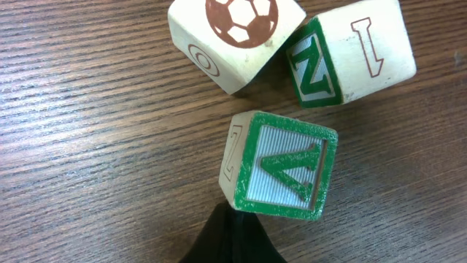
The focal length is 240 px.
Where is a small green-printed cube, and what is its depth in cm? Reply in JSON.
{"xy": [276, 167], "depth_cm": 7.3}
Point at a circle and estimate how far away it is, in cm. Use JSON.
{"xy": [242, 19], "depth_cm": 6.9}
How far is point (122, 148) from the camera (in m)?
0.092
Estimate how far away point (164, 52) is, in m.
0.094
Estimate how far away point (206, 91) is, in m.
0.098
